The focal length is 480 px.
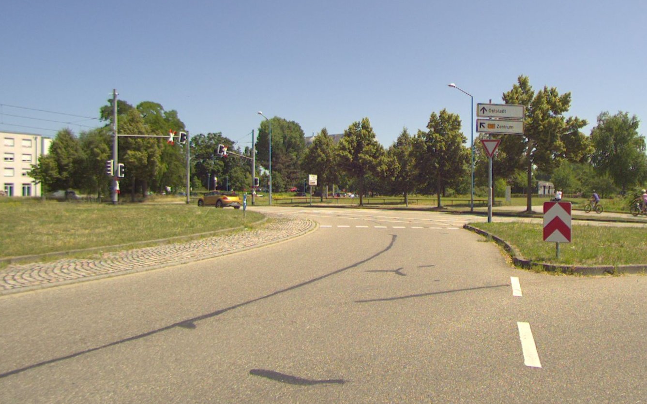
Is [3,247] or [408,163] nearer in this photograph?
[3,247]

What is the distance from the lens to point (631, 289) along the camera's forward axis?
6.83 meters

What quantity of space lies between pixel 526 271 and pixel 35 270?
8.22 m

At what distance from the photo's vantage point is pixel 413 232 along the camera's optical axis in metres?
15.7

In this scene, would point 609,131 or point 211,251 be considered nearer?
point 211,251

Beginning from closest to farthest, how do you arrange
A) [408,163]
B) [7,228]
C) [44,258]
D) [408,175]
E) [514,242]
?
[44,258] < [514,242] < [7,228] < [408,175] < [408,163]

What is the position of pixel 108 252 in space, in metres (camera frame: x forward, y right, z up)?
(9.91, -4.24, -0.96)

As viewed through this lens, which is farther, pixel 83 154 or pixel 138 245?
pixel 83 154

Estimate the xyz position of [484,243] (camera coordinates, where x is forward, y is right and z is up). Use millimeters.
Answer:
(12945, 4486, -1097)

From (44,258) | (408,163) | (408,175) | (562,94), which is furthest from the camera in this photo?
(408,163)

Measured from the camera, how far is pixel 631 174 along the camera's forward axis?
55480 mm

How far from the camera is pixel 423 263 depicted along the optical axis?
30.5 feet

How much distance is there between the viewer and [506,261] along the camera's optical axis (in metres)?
9.40

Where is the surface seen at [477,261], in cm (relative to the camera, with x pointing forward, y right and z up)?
(953, 317, -117)

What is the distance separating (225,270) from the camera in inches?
338

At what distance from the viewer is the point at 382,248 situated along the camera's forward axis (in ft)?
38.0

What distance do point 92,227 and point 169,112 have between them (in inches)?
2327

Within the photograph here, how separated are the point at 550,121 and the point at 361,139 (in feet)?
73.0

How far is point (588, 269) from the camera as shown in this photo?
8.28 meters

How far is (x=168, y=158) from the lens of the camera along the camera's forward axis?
7627 centimetres

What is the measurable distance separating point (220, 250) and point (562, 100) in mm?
31864

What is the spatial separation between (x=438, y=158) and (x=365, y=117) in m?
12.0

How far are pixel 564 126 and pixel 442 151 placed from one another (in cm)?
1123
